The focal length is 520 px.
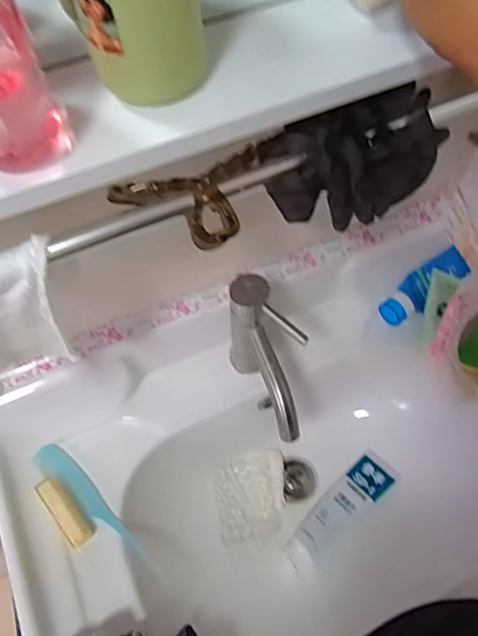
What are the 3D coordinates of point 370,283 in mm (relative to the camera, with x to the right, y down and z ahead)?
(184, -48, 729)

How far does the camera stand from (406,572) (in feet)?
2.323

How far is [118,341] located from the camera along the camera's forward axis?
0.646 m

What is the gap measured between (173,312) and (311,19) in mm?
379

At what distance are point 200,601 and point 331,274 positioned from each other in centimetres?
45.7

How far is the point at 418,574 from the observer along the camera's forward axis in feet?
2.314

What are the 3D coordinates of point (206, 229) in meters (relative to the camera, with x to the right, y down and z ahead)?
(-0.024, -0.064, 0.378)

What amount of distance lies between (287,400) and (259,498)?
9.64 inches

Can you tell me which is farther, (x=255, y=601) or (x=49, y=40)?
(x=255, y=601)

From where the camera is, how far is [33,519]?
1.966ft

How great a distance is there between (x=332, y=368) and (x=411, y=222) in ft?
0.760

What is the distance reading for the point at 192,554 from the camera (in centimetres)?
68.5

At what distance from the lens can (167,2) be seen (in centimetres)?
28.6

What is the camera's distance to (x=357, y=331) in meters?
0.745

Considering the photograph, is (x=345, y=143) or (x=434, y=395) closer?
(x=345, y=143)

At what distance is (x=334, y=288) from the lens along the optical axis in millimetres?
723

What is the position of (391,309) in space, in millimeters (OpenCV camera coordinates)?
(211, -12, 724)

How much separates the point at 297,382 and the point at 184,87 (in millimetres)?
456

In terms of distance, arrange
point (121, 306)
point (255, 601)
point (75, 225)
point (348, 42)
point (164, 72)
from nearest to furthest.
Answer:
point (164, 72)
point (348, 42)
point (75, 225)
point (121, 306)
point (255, 601)

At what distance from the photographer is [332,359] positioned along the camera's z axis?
2.438ft

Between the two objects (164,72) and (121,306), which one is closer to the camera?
(164,72)

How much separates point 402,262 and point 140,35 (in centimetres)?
53.2

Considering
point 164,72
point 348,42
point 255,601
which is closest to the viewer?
point 164,72
